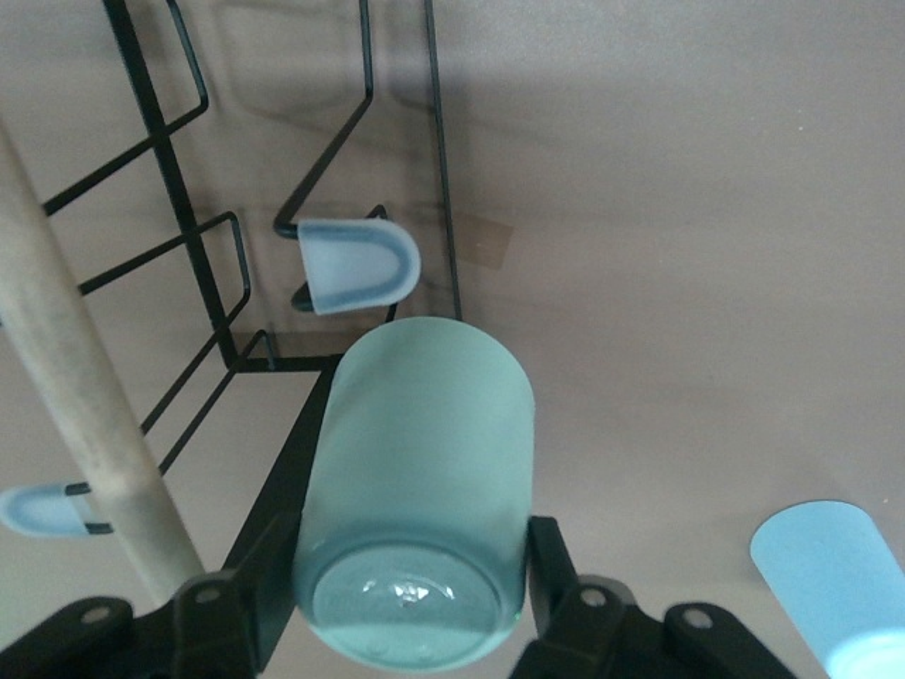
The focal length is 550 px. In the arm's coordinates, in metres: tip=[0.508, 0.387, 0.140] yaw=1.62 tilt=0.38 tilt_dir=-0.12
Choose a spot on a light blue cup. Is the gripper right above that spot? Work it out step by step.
Light blue cup: pixel (410, 566)
Where the gripper would land: (420, 540)
Error right in the picture ≈ 0.002 m
Error up in the picture ≈ 0.029 m, after correcting for the viewing angle (in raw pixels, the point is below the landing spot)
Picture right, in the arm's axes = (cos(yaw), sin(yaw)) = (cos(1.62), sin(1.62)) = (-0.049, 0.999)
Picture up, in the arm's axes = (-sin(yaw), cos(yaw)) = (-0.999, -0.049)
Move = error right × picture right + error up × picture up = 0.002 × (-0.049, 0.999) + 0.029 × (-0.999, -0.049) = (-0.029, 0.001) m
New position = tip + move = (0.508, 0.387) + (-0.029, 0.001) = (0.479, 0.388) m
Distance to move = √((-0.029)² + 0.001²) = 0.029 m
Lined up (within 0.02 m)? 0.029 ≥ 0.02, so no
